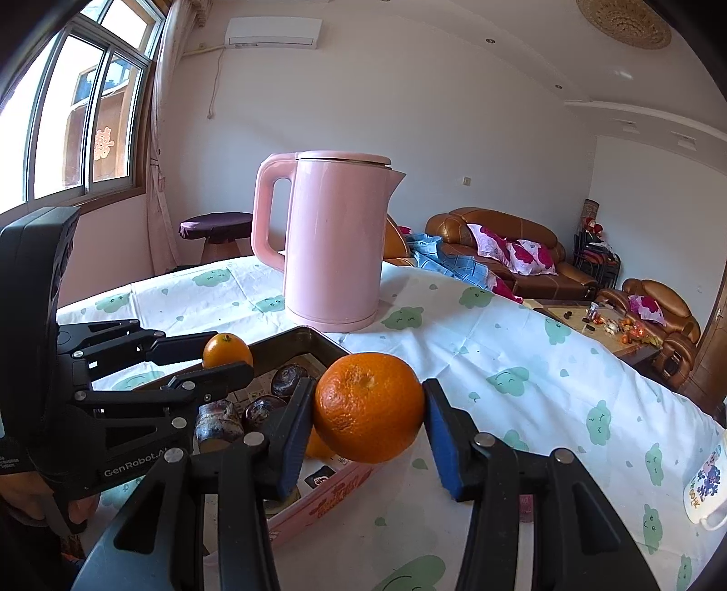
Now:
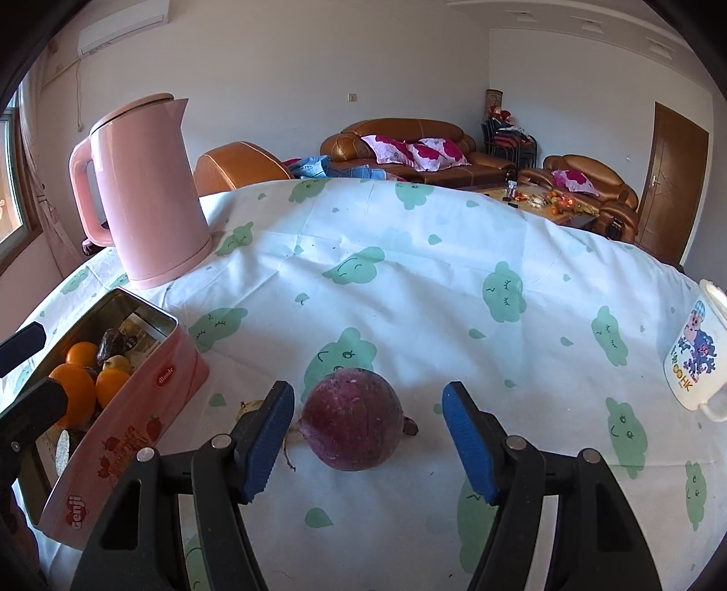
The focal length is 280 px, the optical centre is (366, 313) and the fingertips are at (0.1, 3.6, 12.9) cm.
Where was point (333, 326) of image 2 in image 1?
[501, 426]
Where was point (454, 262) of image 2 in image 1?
[572, 393]
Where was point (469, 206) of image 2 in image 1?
[592, 353]
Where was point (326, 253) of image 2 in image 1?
[488, 361]
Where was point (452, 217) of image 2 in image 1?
[580, 359]
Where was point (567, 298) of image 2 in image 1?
[635, 434]
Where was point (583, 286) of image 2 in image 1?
[647, 426]
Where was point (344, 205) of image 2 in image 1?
[505, 324]
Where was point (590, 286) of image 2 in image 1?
[652, 427]
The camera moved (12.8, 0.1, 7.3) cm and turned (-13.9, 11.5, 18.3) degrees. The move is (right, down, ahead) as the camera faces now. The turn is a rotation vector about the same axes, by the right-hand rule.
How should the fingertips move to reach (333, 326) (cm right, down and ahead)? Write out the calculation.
In image 1: (501, 426)
Lens distortion: too large to triangulate
Depth ≈ 21.2 cm
Right of the camera = (x − centre x) × depth ÷ focal length = (333 − 366) × 21.2 ÷ 280 = -2.5 cm
Down from the camera = (y − centre y) × depth ÷ focal length = (326 − 313) × 21.2 ÷ 280 = 1.0 cm
From the fingertips = (right, down, depth) − fingertips = (-2.5, 1.0, 21.2) − (0.1, 3.6, 12.9) = (-2.6, -2.6, 8.3) cm
Between the fingers? no
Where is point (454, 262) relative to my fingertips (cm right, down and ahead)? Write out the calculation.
In image 1: (572, 393)
Lens distortion: too large to triangulate
Depth ≈ 26.3 cm
Right of the camera ≈ 8.6 cm
Down from the camera ≈ -5.1 cm
From the fingertips = (right, down, depth) − fingertips = (8.6, -5.1, 26.3) − (0.1, 3.6, 12.9) = (8.5, -8.7, 13.4) cm
Between the fingers? no
